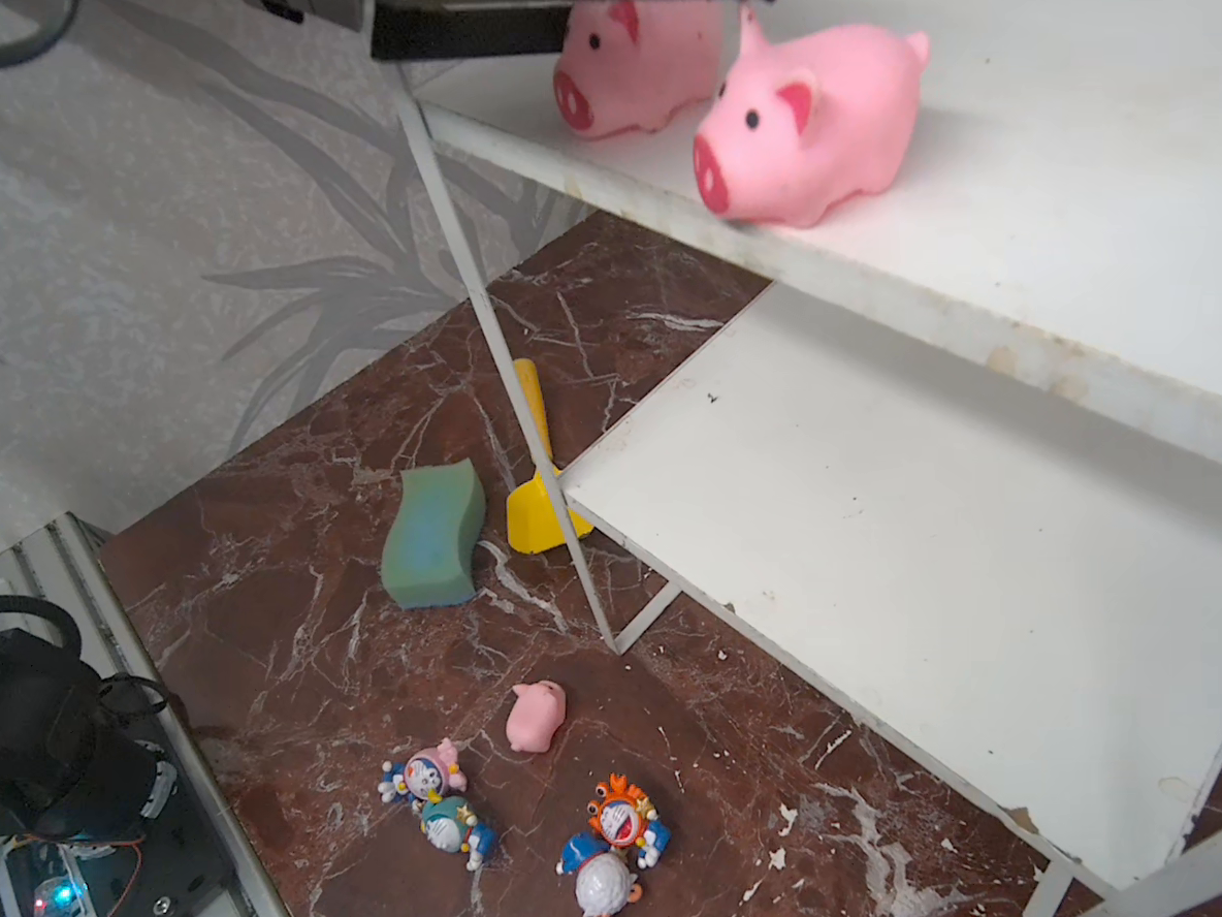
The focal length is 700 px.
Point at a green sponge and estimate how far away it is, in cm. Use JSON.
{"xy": [431, 541], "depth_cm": 52.2}
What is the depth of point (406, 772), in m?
0.432
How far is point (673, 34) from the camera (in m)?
0.168
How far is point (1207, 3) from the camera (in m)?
0.182
